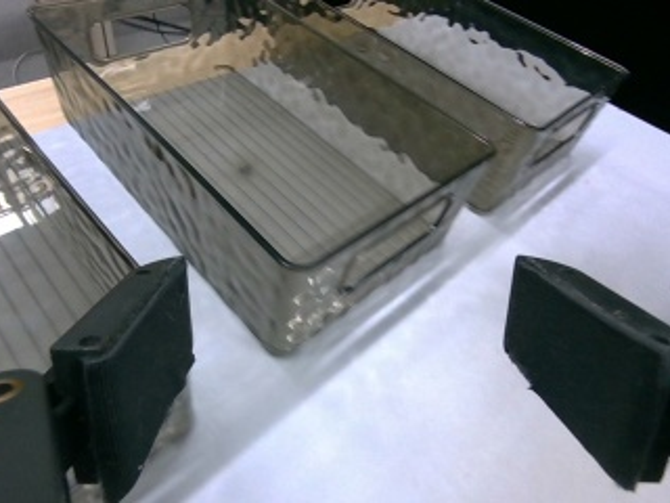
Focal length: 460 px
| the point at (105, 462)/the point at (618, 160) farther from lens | The point at (618, 160) |
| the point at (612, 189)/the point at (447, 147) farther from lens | The point at (612, 189) |
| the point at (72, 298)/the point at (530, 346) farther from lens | The point at (72, 298) |
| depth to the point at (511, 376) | 25.4 cm |
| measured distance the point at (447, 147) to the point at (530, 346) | 20.7 cm |
